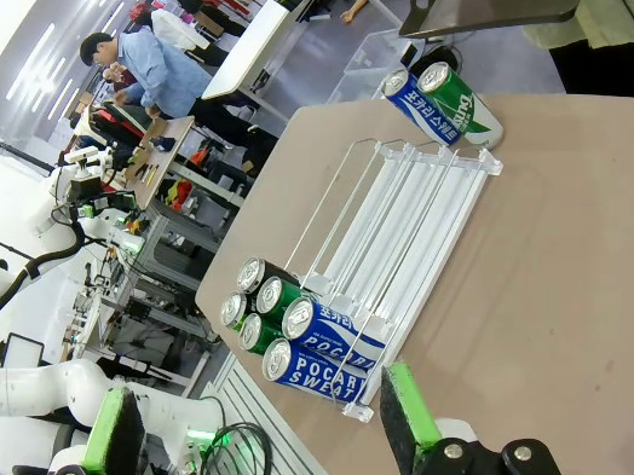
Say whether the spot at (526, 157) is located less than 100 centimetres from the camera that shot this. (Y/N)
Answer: Y.
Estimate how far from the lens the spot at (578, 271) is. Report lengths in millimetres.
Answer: Approx. 404 millimetres.
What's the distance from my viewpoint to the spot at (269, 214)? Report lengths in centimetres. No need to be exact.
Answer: Approx. 100 centimetres.
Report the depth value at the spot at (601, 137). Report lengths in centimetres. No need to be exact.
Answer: Approx. 44 centimetres.
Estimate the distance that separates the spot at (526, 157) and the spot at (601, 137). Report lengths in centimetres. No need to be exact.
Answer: Approx. 11 centimetres.
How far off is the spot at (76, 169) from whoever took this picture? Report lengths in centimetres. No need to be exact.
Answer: Approx. 85 centimetres.
